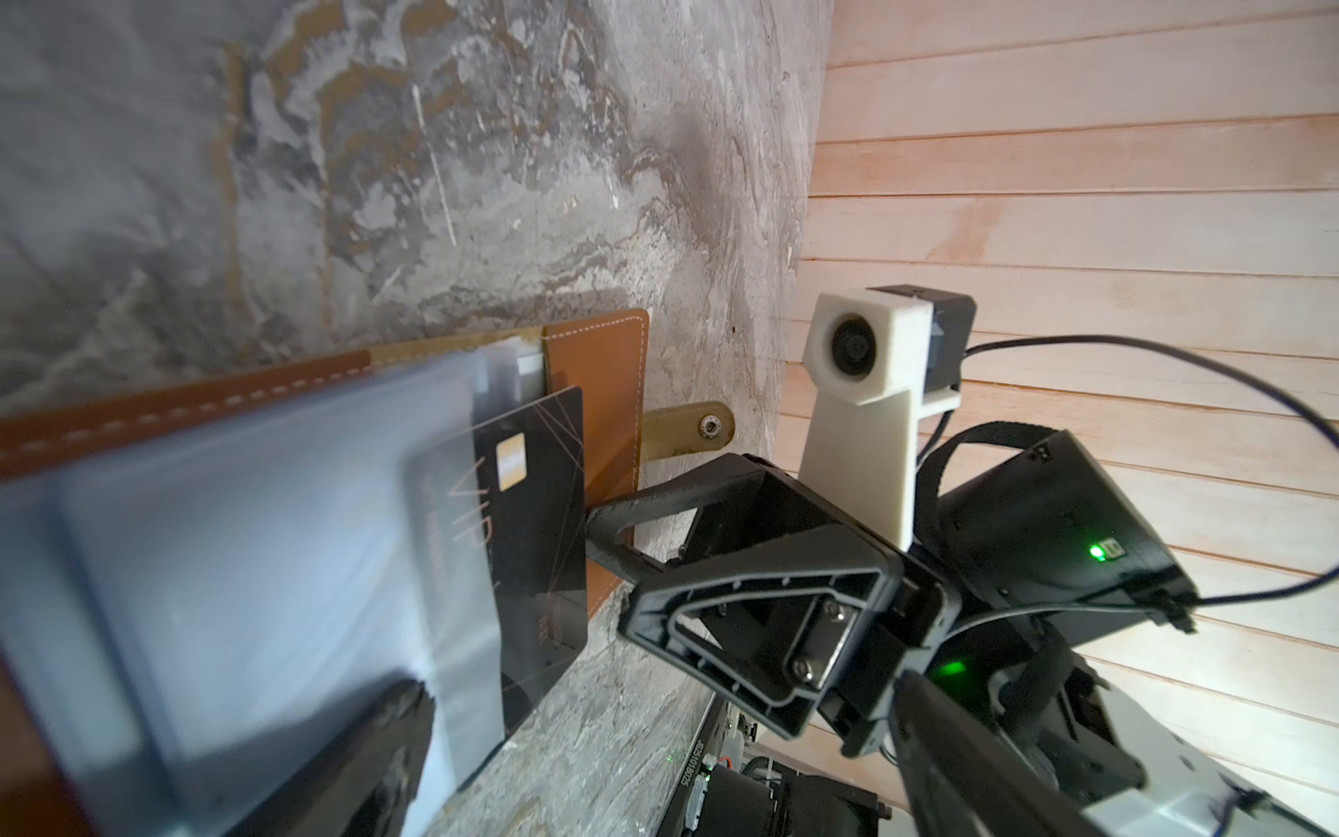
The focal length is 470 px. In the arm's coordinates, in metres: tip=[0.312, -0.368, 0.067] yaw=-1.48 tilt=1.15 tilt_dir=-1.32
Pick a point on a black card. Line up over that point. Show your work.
Black card: pixel (509, 503)
Spot straight below the gripper: (488, 640)
Error right in the image ≈ 0.011 m
Error up in the image ≈ 0.029 m
Image right, in the arm's axes = (cos(yaw), sin(yaw)) = (cos(-1.48), sin(-1.48)) = (0.091, -0.996)
Image up, in the arm's axes = (-sin(yaw), cos(yaw)) = (0.996, 0.091)
Move = error right × image right + error up × image up = 0.011 × (0.091, -0.996) + 0.029 × (0.996, 0.091) = (0.030, -0.008) m
Goal = tip + move = (0.312, -0.368) + (0.030, -0.008) = (0.342, -0.376) m
Length of the move = √(0.030² + (-0.008)²) = 0.031 m
Lined up before the move (within 0.02 m)? 0.031 ≥ 0.02, so no
